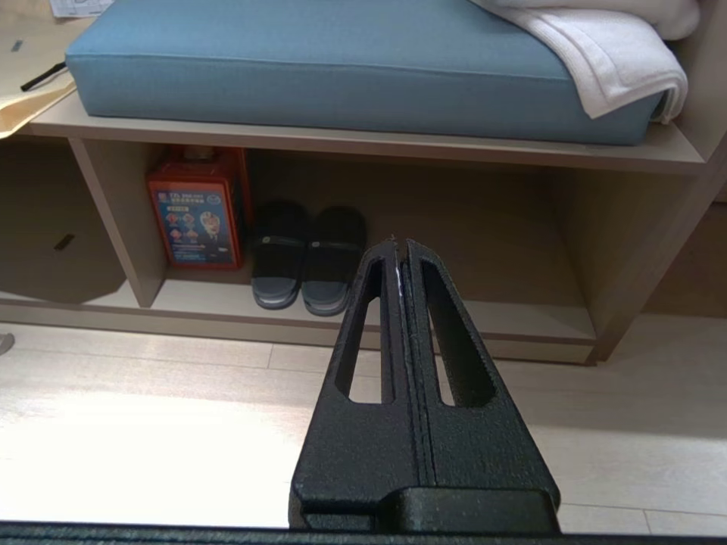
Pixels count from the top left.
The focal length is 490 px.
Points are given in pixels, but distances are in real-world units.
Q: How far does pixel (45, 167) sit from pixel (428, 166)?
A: 89.2 cm
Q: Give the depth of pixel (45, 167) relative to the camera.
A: 112.9 cm
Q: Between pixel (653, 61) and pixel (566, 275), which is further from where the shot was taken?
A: pixel (566, 275)
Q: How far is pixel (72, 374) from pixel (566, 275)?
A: 91.8 cm
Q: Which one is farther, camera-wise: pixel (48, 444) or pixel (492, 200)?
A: pixel (492, 200)
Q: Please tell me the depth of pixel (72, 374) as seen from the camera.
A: 84.4 cm
